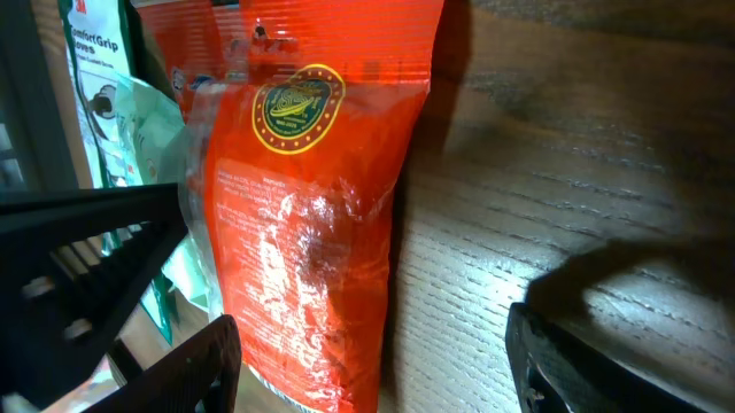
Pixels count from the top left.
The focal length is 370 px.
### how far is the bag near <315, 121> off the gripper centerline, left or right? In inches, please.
left 0.5

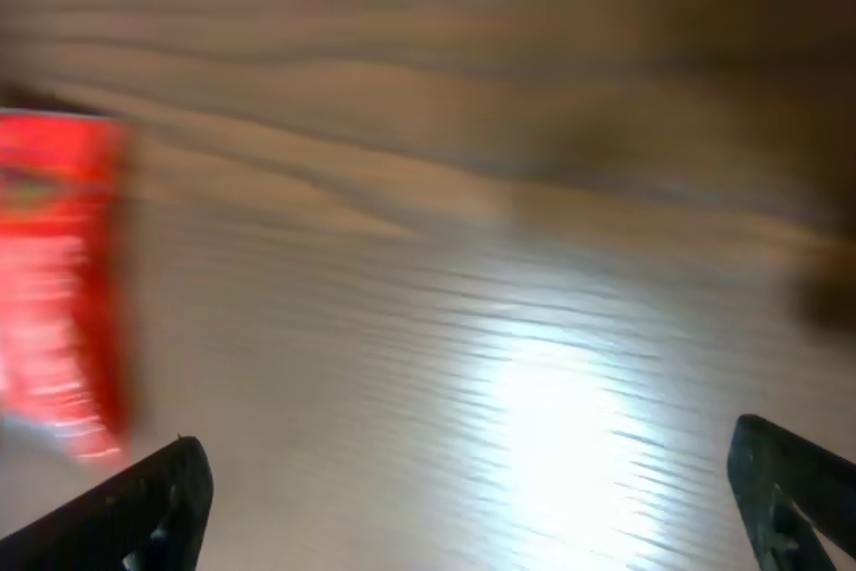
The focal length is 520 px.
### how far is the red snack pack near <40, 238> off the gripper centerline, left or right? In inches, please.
left 6.7

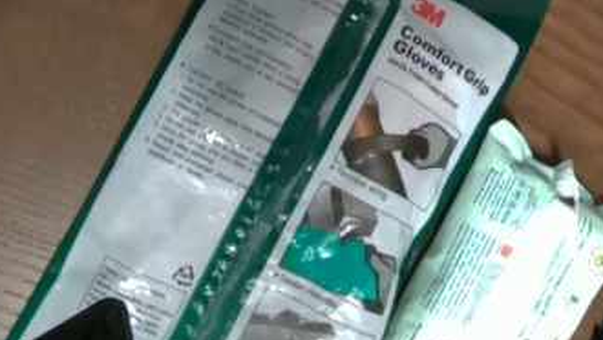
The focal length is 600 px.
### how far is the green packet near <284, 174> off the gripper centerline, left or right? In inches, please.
left 1.2

